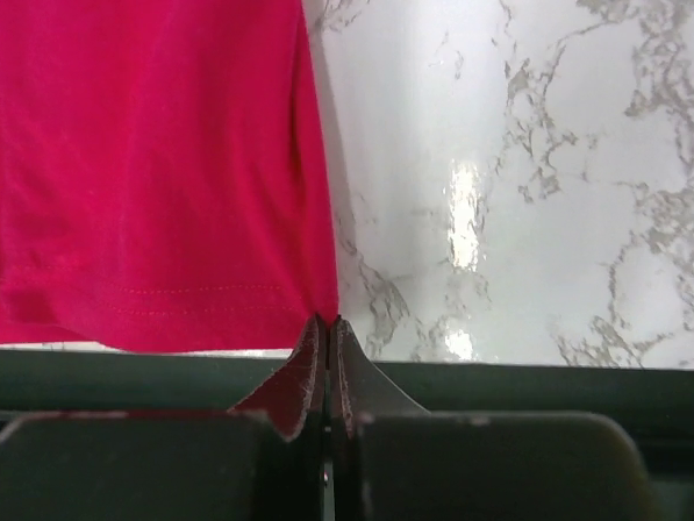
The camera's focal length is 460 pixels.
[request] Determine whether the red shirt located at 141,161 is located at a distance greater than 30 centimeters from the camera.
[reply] No.
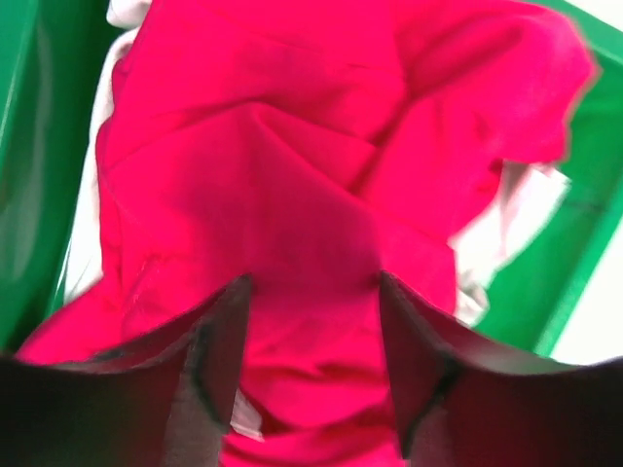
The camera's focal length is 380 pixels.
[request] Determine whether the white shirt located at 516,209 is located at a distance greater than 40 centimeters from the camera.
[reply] No.
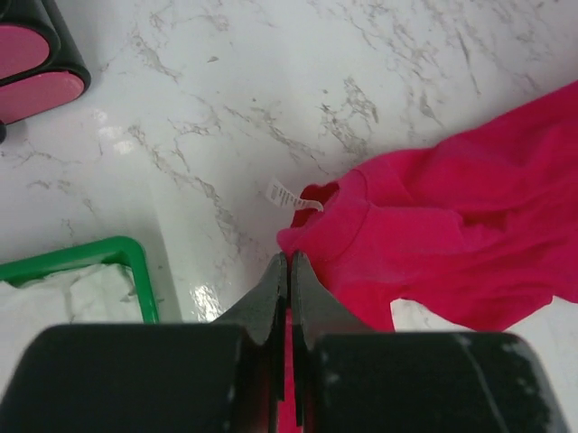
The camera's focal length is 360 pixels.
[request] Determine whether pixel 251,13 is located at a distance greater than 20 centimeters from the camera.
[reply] Yes.
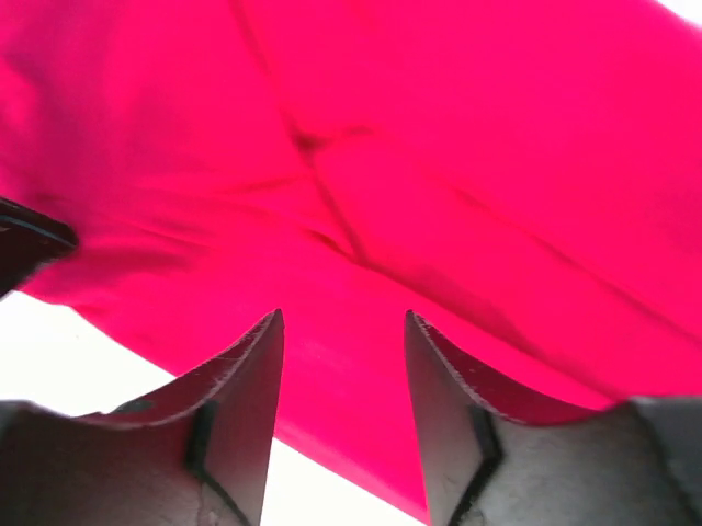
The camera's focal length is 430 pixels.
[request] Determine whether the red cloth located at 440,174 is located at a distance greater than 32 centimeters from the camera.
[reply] No.
